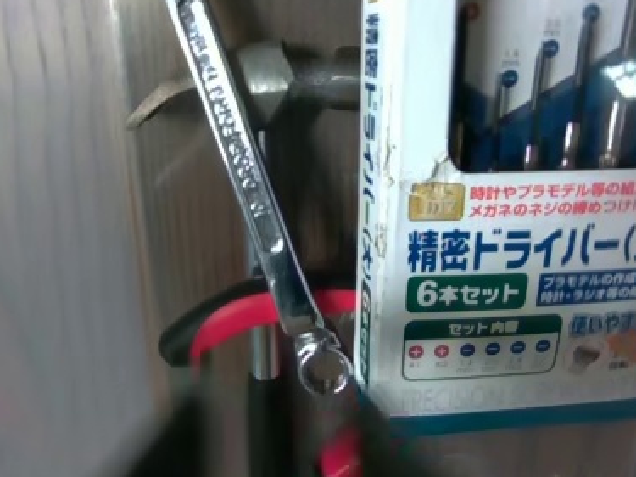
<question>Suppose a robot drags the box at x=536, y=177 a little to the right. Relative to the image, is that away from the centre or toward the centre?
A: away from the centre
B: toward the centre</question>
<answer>A</answer>
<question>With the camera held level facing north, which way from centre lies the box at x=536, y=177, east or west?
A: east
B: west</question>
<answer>A</answer>
